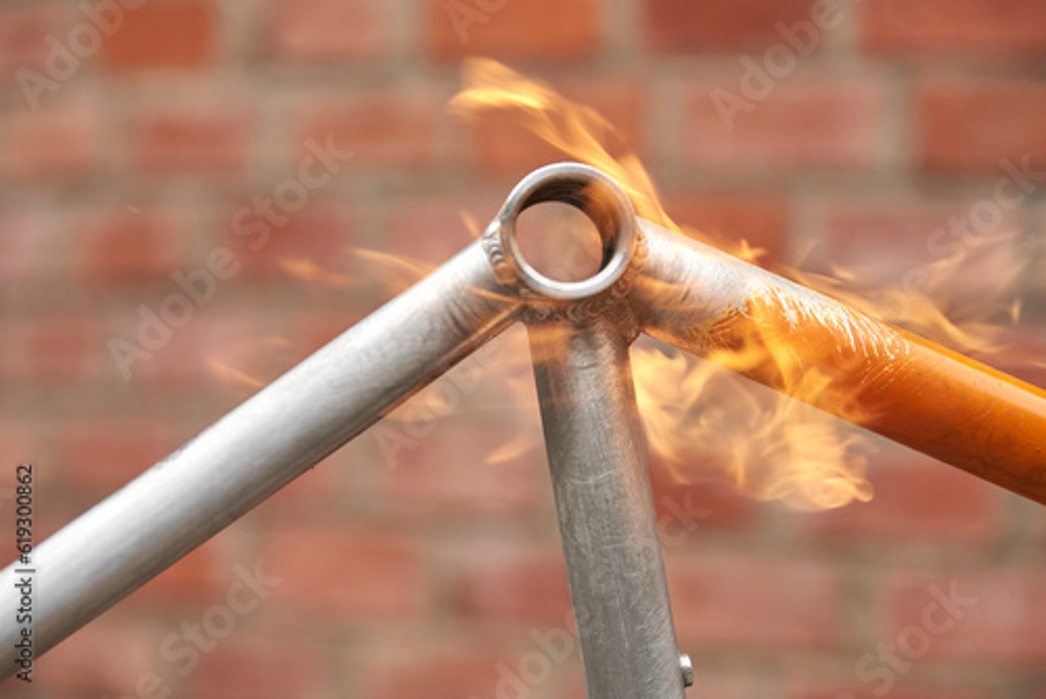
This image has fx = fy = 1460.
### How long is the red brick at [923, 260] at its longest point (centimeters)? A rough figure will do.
20 centimetres

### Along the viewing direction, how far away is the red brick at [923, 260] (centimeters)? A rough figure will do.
134 centimetres

